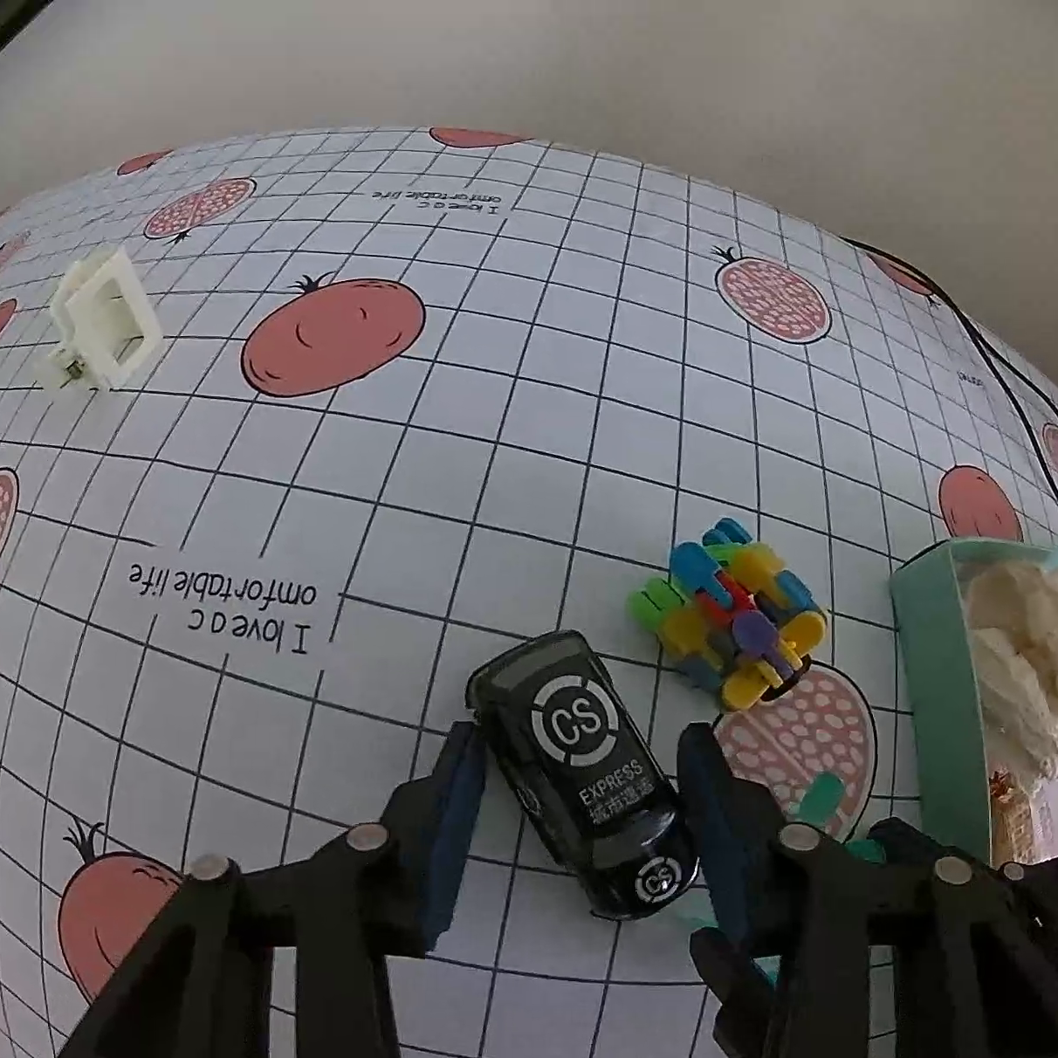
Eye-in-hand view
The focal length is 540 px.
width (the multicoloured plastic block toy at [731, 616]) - 4 centimeters
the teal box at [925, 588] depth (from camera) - 15 centimeters
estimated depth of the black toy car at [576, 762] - 10 centimeters
